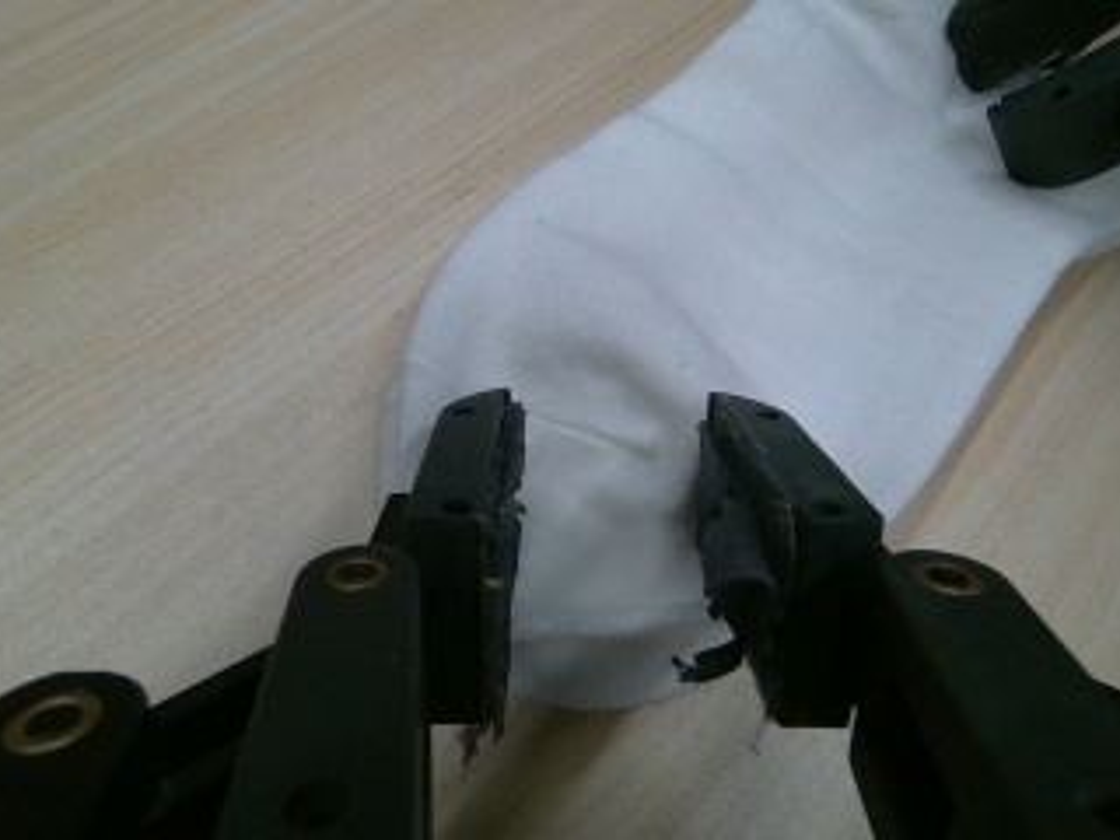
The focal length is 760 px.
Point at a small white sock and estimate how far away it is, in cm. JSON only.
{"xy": [785, 250], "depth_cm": 14.3}
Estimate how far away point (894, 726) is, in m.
0.066
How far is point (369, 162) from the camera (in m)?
0.143
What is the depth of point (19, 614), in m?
0.101
